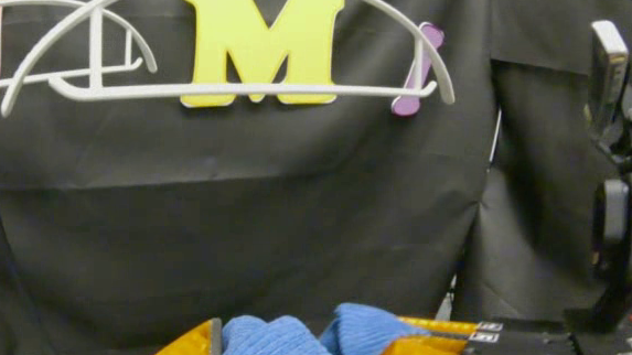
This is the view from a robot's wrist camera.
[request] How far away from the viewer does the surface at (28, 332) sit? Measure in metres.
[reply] 0.564 m
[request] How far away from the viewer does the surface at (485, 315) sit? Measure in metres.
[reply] 0.932 m
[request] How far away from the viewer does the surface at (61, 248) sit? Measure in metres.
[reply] 0.549 m
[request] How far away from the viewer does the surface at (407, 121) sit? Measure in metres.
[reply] 0.851 m
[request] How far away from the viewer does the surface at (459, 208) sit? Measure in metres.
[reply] 1.006 m
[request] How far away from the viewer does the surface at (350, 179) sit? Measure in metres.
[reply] 0.835 m
